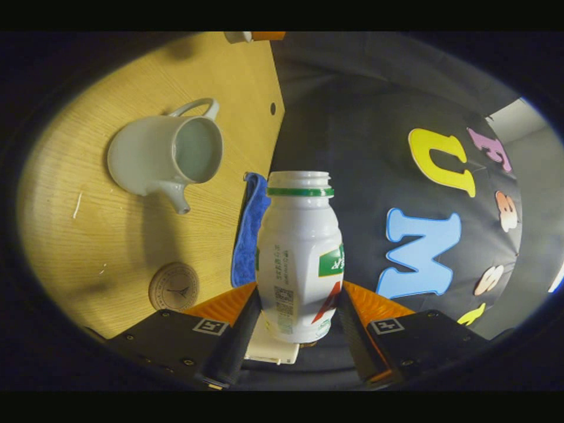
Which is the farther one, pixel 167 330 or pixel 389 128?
pixel 389 128

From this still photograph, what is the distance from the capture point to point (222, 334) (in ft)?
0.209

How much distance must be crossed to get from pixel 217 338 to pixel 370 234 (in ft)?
1.540

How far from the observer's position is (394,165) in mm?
483

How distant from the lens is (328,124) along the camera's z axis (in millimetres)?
557

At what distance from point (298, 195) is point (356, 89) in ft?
2.598

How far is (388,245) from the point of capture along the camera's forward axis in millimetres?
448

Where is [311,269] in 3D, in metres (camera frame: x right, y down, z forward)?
(0.015, 0.035, 0.098)

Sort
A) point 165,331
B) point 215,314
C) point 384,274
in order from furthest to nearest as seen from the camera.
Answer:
1. point 384,274
2. point 215,314
3. point 165,331

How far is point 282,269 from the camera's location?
0.331 feet

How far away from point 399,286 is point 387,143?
1.599 ft

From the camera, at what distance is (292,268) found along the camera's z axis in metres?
0.098

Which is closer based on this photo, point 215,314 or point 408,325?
point 408,325

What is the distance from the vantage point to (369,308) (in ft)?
0.292

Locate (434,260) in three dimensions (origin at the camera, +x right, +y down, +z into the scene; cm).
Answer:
(45.5, 15.3, 42.8)

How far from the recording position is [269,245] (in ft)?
0.338

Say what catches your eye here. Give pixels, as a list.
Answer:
- pale wall [531, 147]
